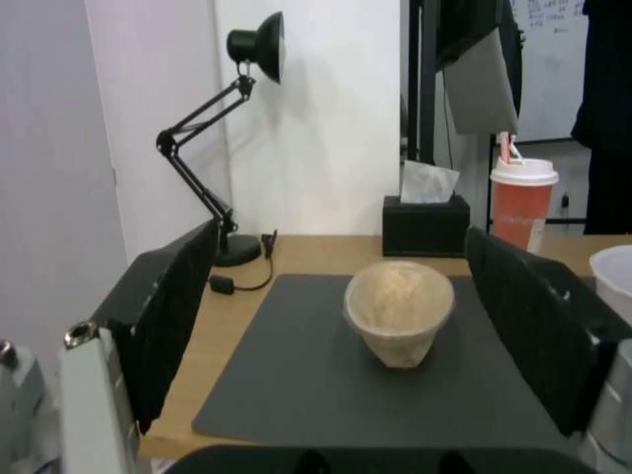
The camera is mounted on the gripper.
Depth order question: does the spot at (214,299) come after the spot at (226,128) going away from the camera? (Y/N)
=> N
Need depth of the spot at (366,194) from the camera.
=> 94.0 cm
Length of the straight line joining the spot at (273,196) and the spot at (537,85)?
=> 247.2 cm
Please give distance of the spot at (226,128) from the spot at (463,150).
=> 256.9 cm
What is the distance between the camera and the spot at (537,85)?
=> 245.1 cm
How far would I have to move to get from the spot at (366,194) to the spot at (180,85) in a straight line?
=> 61.8 cm
